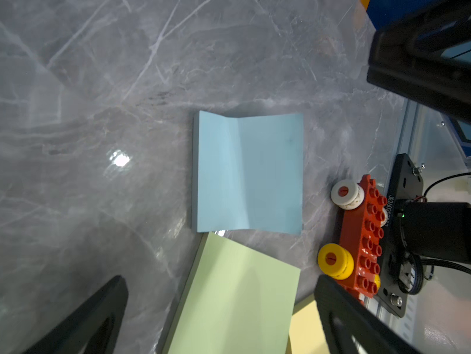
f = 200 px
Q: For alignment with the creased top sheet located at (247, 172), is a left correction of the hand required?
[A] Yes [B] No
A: [B] No
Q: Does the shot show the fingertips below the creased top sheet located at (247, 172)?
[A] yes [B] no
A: [A] yes
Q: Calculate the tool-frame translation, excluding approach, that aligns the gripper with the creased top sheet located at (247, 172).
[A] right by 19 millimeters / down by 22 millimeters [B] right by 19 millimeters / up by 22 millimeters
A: [B] right by 19 millimeters / up by 22 millimeters
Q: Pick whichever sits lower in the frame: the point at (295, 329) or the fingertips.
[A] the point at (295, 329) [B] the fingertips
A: [A] the point at (295, 329)
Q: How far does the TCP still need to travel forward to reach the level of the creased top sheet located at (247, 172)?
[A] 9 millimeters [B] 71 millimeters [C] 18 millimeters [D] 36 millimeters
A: [B] 71 millimeters
